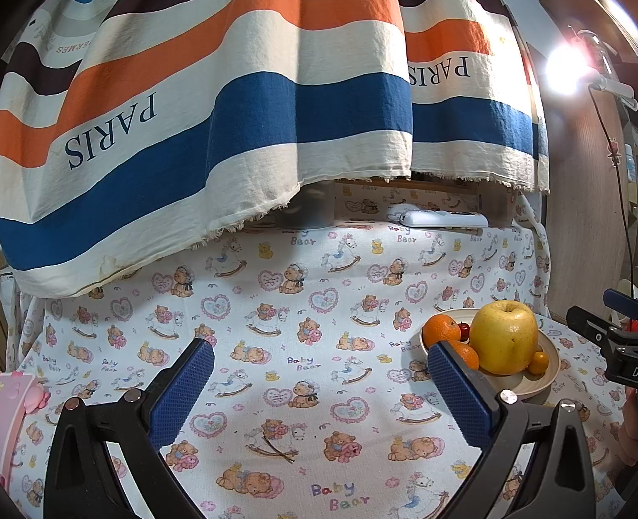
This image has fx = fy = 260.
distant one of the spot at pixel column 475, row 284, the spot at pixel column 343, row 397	The spot at pixel column 475, row 284
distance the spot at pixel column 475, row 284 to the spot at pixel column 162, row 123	19.0 inches
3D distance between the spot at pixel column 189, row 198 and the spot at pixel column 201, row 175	0.9 inches
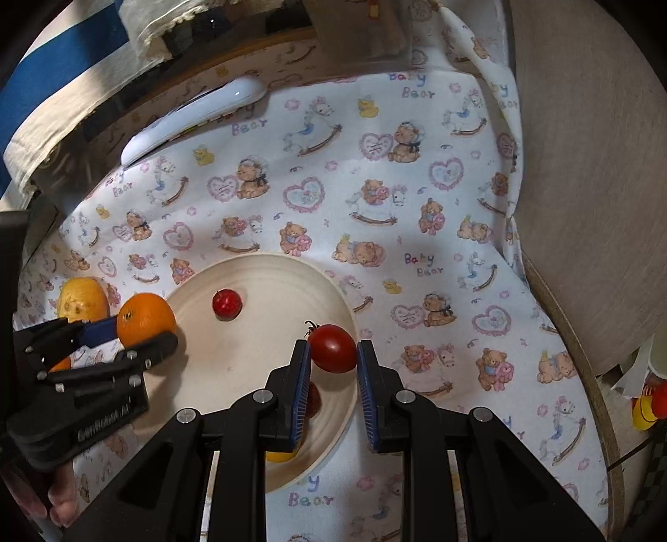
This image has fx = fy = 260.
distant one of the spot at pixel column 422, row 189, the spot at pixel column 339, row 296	The spot at pixel column 422, row 189
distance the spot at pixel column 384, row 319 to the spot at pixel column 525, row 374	4.8 inches
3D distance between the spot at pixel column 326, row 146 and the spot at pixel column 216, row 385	7.9 inches
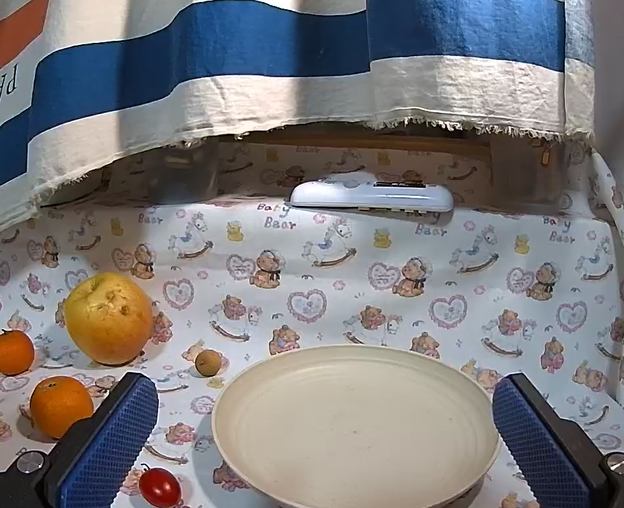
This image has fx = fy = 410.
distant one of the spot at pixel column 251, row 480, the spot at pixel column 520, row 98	The spot at pixel column 520, row 98
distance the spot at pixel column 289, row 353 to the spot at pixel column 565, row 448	11.1 inches
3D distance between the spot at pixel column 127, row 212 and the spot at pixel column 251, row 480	11.4 inches
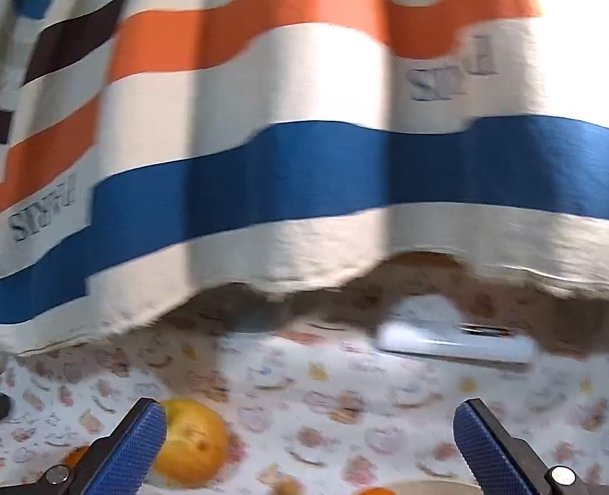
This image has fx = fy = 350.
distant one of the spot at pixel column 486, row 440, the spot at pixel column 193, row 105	The spot at pixel column 193, row 105
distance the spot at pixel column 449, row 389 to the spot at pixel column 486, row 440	8.3 inches
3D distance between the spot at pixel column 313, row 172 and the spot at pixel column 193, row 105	4.9 inches
